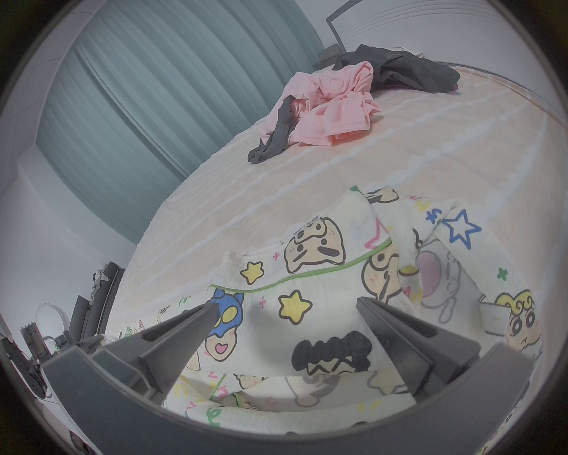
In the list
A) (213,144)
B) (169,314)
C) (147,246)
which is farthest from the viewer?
(213,144)

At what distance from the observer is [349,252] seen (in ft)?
0.283

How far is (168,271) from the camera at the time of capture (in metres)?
0.261

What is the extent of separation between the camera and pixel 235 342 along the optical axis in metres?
0.087

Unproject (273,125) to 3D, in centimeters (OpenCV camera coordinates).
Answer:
(-2.3, -24.0, 31.8)

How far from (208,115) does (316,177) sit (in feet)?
4.681

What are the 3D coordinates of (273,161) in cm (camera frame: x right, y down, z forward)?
(-2.0, -13.1, 28.8)

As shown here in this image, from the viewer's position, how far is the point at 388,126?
0.173 metres

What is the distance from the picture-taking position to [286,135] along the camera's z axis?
0.926 feet

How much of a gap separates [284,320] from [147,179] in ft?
6.409

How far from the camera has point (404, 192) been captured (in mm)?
109

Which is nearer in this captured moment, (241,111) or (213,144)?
(241,111)

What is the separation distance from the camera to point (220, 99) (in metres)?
0.990

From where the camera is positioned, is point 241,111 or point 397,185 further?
point 241,111

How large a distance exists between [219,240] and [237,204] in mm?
74

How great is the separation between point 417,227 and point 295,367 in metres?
0.109

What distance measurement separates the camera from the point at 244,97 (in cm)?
102.0

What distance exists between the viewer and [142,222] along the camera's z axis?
157.7 cm

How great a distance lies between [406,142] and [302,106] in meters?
0.228

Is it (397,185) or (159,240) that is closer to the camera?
(397,185)

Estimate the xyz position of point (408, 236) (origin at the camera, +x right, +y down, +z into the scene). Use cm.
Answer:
(7.2, 0.5, 7.3)

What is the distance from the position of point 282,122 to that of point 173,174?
61.64 inches

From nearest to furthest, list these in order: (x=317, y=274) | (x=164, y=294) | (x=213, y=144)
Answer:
(x=317, y=274) < (x=164, y=294) < (x=213, y=144)
